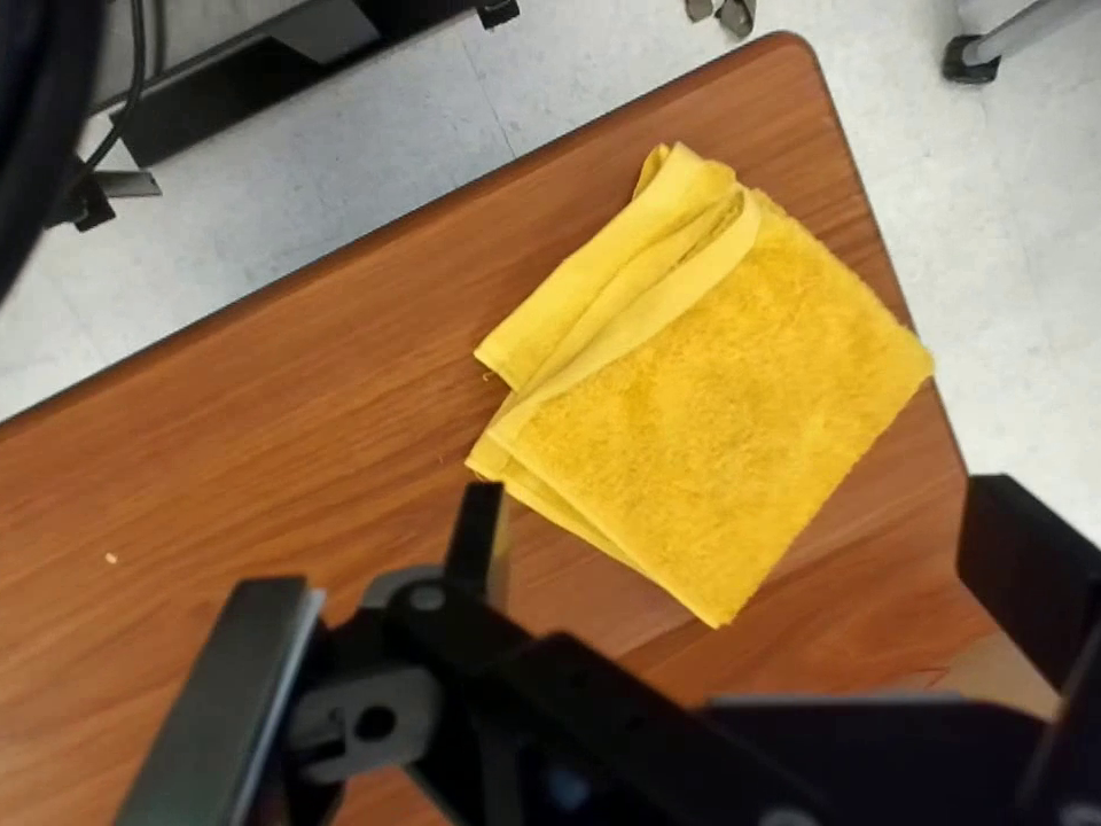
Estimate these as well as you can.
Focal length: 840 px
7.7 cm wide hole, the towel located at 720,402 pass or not no
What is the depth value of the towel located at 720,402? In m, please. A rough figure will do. 0.41 m
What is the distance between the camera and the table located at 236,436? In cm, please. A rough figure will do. 40 cm
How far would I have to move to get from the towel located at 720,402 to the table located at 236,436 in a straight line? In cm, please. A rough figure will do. 23 cm
